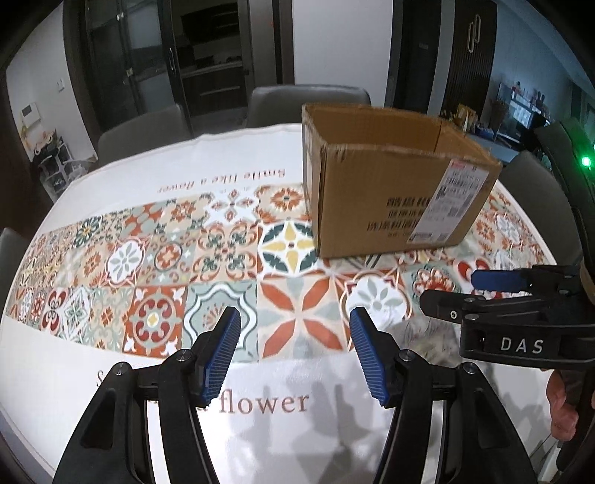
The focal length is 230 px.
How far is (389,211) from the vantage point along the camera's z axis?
0.736 ft

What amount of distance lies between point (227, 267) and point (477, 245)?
39.5 cm

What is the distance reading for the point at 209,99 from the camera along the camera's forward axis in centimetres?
253.6

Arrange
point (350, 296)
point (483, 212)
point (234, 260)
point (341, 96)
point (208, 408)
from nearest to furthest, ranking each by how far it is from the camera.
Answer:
point (208, 408) → point (350, 296) → point (234, 260) → point (483, 212) → point (341, 96)

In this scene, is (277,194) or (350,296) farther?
(277,194)

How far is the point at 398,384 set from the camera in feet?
0.210

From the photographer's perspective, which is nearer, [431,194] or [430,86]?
[431,194]

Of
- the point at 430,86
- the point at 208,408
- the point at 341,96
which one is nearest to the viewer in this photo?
the point at 208,408

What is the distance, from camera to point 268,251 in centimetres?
29.9

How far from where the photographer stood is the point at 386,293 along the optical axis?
255 mm

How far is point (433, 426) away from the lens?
0.501 ft

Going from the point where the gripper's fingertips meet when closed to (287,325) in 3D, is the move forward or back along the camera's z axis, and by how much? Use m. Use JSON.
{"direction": "forward", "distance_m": 0.106}

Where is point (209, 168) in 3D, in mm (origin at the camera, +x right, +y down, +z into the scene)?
(-183, -181, 443)

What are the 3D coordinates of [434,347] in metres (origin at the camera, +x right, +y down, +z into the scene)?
(0.144, 0.097, 0.190)

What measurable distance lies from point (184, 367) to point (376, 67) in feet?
5.183

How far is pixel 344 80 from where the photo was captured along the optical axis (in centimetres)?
107.0

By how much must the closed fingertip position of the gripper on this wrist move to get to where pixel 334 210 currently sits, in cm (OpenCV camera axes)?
(3.9, -7.7, 8.7)

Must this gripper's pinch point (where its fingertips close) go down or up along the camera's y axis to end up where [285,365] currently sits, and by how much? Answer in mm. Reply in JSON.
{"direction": "down", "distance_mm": 77}

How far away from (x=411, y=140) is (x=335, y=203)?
21.3 cm

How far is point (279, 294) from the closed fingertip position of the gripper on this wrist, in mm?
131

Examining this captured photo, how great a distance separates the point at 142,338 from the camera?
0.728ft

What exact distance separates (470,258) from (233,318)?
0.350 metres

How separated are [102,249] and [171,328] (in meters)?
0.246

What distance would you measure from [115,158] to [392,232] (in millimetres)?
841

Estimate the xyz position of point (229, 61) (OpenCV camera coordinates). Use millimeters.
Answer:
(-883, -2581, 2175)

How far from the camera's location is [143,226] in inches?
13.38

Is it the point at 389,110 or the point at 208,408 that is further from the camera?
the point at 389,110
